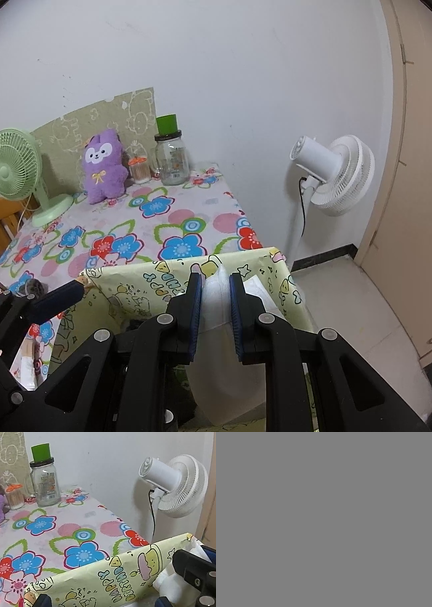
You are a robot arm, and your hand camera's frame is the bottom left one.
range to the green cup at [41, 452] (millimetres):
431
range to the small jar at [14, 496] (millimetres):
489
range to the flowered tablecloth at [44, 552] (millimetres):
321
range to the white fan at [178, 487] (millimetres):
641
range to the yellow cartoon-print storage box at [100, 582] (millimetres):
160
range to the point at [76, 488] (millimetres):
614
